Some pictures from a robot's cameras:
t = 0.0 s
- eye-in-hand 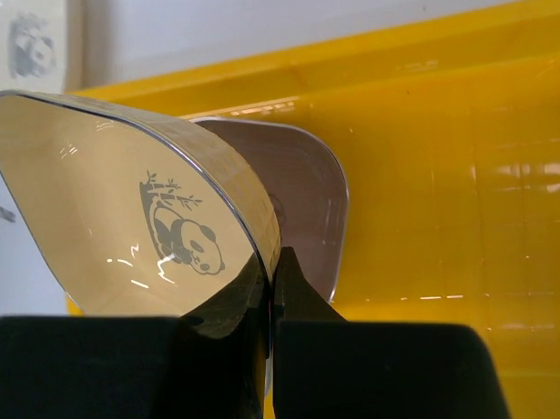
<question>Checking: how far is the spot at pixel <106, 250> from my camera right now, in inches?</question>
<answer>7.6 inches</answer>
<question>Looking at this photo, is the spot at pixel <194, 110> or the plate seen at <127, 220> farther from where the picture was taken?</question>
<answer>The spot at pixel <194, 110></answer>
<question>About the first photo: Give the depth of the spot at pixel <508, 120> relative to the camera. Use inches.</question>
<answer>9.2 inches</answer>
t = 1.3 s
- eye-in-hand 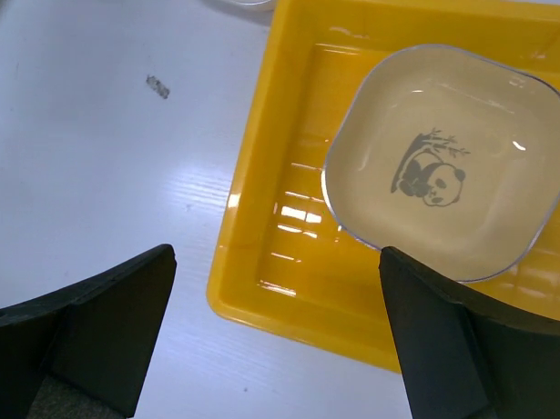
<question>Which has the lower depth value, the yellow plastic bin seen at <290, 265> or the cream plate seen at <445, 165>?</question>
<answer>The cream plate</answer>
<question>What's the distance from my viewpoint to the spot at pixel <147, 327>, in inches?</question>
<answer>4.9 inches</answer>
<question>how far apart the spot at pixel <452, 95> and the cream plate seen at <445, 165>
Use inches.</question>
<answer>2.0 inches</answer>
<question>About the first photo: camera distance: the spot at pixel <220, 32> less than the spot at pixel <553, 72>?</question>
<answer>No</answer>
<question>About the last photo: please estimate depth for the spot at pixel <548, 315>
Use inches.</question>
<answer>10.0 inches</answer>
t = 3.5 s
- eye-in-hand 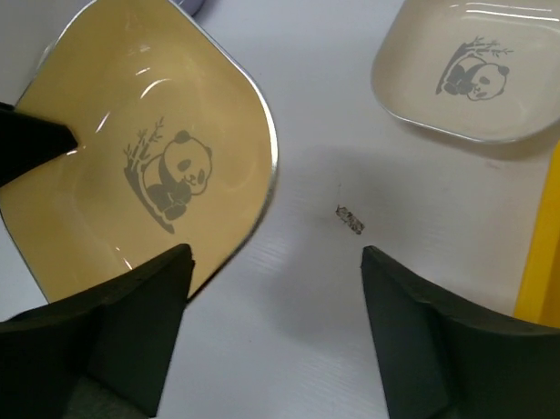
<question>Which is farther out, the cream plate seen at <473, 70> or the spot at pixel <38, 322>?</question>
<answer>The cream plate seen at <473, 70></answer>
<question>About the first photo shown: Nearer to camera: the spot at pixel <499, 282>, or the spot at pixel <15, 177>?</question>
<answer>The spot at pixel <15, 177></answer>
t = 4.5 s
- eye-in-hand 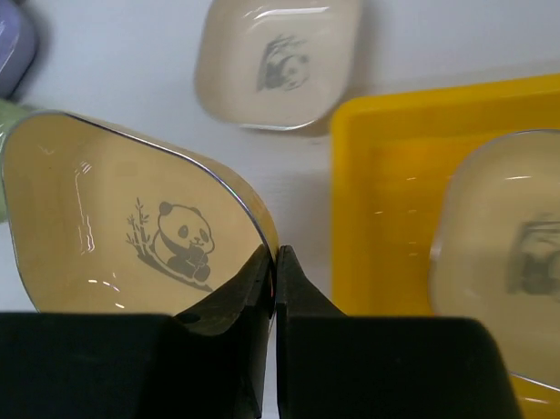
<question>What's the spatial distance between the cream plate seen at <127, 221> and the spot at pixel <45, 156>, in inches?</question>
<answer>1.9 inches</answer>
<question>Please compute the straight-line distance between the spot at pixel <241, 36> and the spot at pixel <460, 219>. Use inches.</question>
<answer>10.3 inches</answer>
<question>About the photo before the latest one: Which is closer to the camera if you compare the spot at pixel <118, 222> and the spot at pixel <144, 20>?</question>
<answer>The spot at pixel <144, 20></answer>
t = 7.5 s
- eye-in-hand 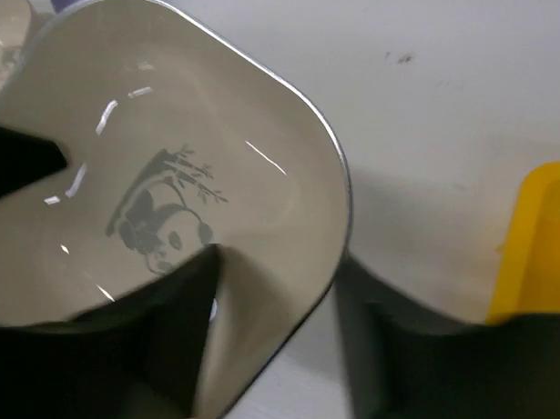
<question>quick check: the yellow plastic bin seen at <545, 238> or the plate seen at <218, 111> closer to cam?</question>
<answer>The plate</answer>
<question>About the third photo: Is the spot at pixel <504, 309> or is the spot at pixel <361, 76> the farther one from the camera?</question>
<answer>The spot at pixel <361, 76></answer>
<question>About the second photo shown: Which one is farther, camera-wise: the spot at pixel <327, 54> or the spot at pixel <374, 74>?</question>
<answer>The spot at pixel <327, 54></answer>
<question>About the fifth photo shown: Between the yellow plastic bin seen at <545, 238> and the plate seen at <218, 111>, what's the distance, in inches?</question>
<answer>9.1 inches</answer>
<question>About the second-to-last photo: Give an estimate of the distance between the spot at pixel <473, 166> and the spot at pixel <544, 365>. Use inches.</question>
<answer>4.9 inches</answer>
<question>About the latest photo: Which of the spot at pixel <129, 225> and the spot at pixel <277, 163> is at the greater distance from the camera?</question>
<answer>The spot at pixel <129, 225></answer>
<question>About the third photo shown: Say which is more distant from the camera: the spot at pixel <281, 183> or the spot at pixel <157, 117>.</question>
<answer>The spot at pixel <281, 183></answer>
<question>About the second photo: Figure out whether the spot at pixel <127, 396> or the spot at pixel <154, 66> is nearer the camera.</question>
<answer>The spot at pixel <127, 396></answer>
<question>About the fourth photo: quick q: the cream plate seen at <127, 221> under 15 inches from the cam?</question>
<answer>Yes</answer>
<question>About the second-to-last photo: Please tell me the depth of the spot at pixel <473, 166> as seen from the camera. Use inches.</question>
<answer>8.5 inches</answer>
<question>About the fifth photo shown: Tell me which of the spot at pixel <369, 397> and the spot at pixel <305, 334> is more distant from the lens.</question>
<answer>The spot at pixel <305, 334></answer>
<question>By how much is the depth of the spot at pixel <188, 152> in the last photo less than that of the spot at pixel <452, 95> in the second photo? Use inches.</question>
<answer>3.9 inches</answer>
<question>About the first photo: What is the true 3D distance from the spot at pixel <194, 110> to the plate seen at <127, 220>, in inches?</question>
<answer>4.6 inches</answer>
